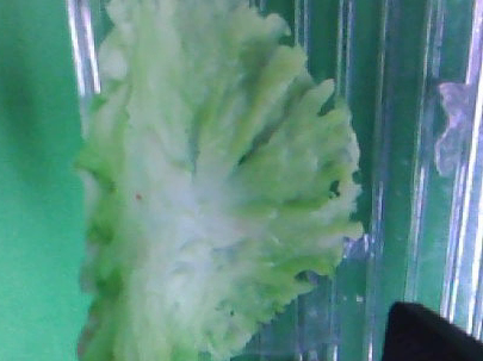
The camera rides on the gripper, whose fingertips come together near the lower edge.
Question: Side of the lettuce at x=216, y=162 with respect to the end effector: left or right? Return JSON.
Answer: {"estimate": "right"}

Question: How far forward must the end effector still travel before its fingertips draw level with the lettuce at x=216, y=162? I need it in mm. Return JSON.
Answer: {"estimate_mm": 52}

